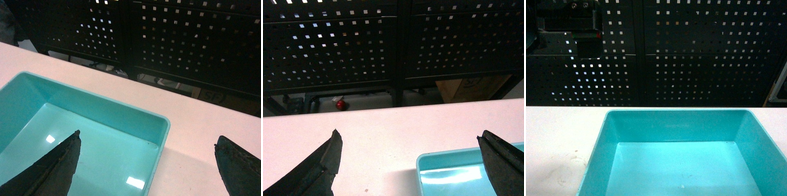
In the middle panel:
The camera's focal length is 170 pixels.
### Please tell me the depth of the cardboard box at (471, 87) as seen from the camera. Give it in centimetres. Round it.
about 101 centimetres

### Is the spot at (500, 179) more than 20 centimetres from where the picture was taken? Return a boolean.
false

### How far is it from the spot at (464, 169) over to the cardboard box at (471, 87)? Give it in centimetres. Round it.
about 77 centimetres

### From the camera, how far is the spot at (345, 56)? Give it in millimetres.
about 571 millimetres

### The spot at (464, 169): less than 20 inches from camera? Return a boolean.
true

